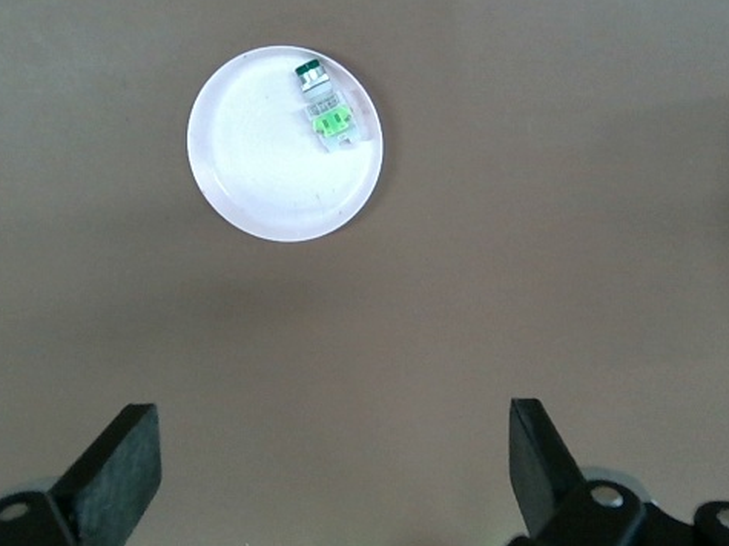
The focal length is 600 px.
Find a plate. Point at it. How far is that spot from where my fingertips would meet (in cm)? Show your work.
Where the fingertips would meet: pixel (338, 414), depth ≈ 16.4 cm
Plate: pixel (264, 171), depth ≈ 57.7 cm
Ahead = object depth - fingertip depth = 57.7 - 16.4 = 41.3 cm
Right of the fingertips ≈ -9.8 cm
Down from the fingertips ≈ -8.0 cm
Distance = sqrt(ahead^2 + right^2 + down^2) = sqrt(41.3^2 + (-9.8)^2 + (-8.0)^2) = 43.2 cm
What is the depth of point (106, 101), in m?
0.574
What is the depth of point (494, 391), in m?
0.615
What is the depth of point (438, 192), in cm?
57.6
